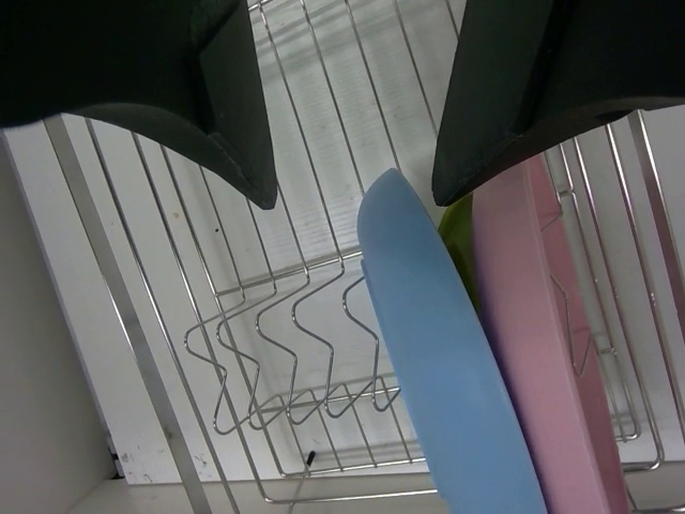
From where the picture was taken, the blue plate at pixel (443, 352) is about five inches away.
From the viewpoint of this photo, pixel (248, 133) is four inches away.
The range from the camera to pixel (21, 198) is eighteen inches.
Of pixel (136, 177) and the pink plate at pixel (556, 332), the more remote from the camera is pixel (136, 177).
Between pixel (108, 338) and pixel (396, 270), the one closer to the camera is pixel (396, 270).
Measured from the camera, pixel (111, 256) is sixteen inches away.
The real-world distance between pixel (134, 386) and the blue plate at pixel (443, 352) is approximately sixteen inches.
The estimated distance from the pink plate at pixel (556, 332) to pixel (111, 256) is sixteen inches.
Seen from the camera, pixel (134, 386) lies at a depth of seventeen inches.
